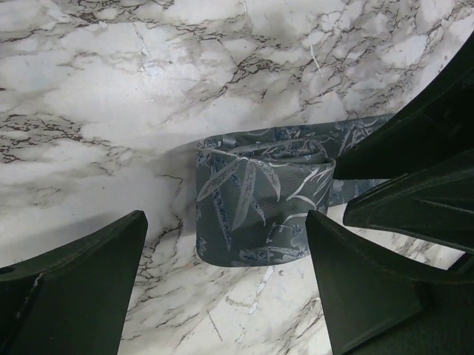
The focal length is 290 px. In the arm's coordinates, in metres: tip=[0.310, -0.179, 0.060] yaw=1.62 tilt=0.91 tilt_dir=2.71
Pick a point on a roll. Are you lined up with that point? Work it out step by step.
Roll: pixel (256, 211)
Spot straight below the gripper: (226, 217)
Gap right in the image: about 0.013 m
Gap up in the image: about 0.003 m
Image right, in the arm's axes = (cos(yaw), sin(yaw)) = (cos(1.62), sin(1.62)) = (-0.049, 0.999)
Image up, in the arm's axes = (-sin(yaw), cos(yaw)) = (-0.999, -0.049)
Move = gap right * image right + gap up * image up = 0.013 * (-0.049, 0.999) + 0.003 * (-0.999, -0.049) = (-0.004, 0.013) m
Goal = tip + move = (0.310, -0.179) + (-0.004, 0.013) = (0.306, -0.166) m
Length of the move = sqrt((-0.004)^2 + 0.013^2) = 0.014 m
Lined up (within 0.02 m)? 0.014 < 0.02, so yes
